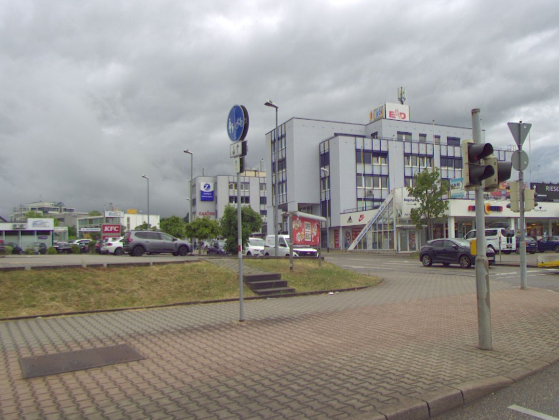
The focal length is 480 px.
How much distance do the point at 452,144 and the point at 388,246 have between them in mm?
27665

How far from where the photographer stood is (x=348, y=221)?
56917 millimetres

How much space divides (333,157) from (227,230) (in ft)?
116

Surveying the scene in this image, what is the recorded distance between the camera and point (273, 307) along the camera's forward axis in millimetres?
9149

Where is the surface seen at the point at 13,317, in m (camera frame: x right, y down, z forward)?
(-4.50, 1.76, 8.12)

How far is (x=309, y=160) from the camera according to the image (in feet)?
207

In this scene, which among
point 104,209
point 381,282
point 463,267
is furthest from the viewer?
point 104,209

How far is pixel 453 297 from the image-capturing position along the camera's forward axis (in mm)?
10782

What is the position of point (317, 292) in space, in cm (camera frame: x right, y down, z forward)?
(92, 192, 1147)

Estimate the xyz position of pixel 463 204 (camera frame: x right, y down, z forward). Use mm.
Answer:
(16500, -429, 42480)

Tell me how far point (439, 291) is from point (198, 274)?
589 cm

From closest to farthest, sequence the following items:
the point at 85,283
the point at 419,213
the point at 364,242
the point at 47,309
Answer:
the point at 47,309 < the point at 85,283 < the point at 419,213 < the point at 364,242

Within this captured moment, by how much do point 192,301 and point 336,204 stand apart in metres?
50.6

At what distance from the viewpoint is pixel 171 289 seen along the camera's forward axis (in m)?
10.3

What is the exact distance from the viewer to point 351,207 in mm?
59120

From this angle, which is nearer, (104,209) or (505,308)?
(505,308)

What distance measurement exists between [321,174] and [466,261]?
4022cm

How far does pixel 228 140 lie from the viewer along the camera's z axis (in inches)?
319

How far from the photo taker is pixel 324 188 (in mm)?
63567

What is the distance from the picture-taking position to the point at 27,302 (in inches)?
351

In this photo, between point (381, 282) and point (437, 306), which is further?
point (381, 282)

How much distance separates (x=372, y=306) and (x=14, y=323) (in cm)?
629
